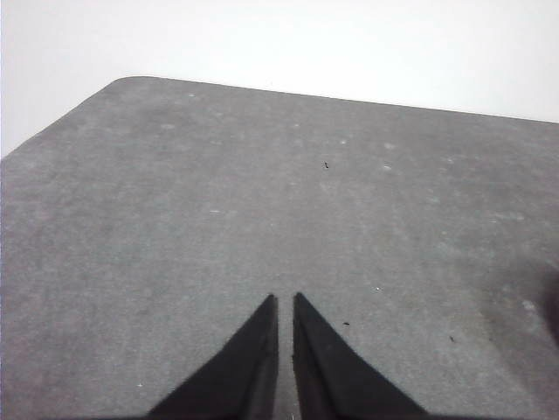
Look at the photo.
Prompt: Which is nearer to us in this shot, point (x=29, y=86) or point (x=519, y=186)?
Response: In the depth comparison of point (x=29, y=86) and point (x=519, y=186), the closer one is point (x=519, y=186).

Prompt: How much distance separates the camera from point (x=9, y=97)? Answer in cm.
Response: The range from the camera to point (x=9, y=97) is 71 centimeters.

Prompt: Depth estimate for point (x=399, y=52), please. Answer in cm.
Response: Point (x=399, y=52) has a depth from the camera of 67 centimeters.

Prompt: Relative to point (x=46, y=239), how far back does point (x=413, y=220) sit? Answer in cm.
Response: Behind point (x=46, y=239), at a greater camera distance, sits point (x=413, y=220), by 8 centimeters.

